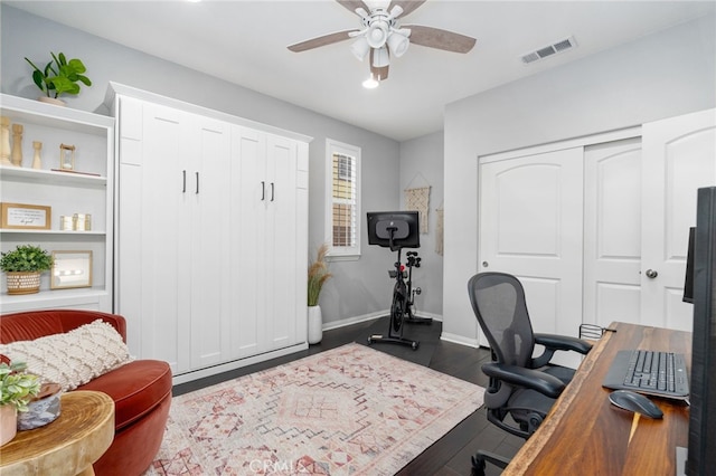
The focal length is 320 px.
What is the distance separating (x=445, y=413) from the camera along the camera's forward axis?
7.15ft

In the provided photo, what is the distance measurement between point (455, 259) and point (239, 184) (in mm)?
2503

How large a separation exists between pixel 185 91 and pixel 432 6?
2368mm

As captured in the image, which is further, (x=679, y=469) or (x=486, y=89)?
(x=486, y=89)

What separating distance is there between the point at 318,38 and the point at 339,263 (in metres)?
2.83

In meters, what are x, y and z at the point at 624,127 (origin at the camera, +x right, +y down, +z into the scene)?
(2.24, -0.93, 2.66)

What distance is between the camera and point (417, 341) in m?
3.70

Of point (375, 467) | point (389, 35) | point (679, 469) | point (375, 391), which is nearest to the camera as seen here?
point (679, 469)

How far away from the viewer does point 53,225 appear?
2371mm

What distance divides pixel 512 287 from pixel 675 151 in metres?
1.89

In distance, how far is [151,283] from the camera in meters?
2.47

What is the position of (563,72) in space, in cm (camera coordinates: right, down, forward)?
(192, -155, 296)

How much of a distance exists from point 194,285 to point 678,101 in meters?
4.09

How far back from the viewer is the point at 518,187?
3.32 metres

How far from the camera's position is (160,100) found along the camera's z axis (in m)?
2.51

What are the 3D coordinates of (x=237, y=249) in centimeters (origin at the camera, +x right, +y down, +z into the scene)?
(-111, 11, 293)

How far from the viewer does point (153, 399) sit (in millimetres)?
1595

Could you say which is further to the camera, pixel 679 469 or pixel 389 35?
pixel 389 35

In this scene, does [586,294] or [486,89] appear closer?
[586,294]

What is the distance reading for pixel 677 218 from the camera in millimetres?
2355

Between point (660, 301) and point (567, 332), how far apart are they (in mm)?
780

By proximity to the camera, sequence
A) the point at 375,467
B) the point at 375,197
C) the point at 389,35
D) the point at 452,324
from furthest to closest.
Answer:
the point at 375,197, the point at 452,324, the point at 389,35, the point at 375,467

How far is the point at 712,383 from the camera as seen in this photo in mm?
442
